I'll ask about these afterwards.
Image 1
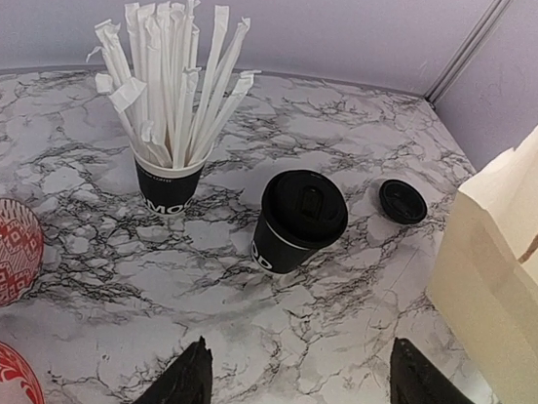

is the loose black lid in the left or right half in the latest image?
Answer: right
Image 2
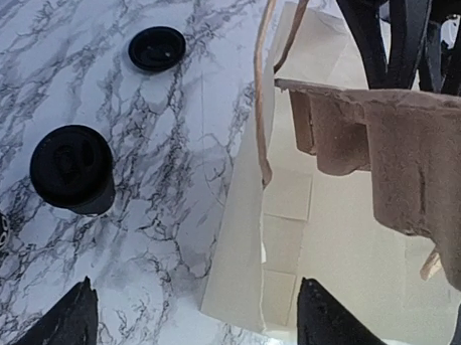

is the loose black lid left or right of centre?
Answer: left
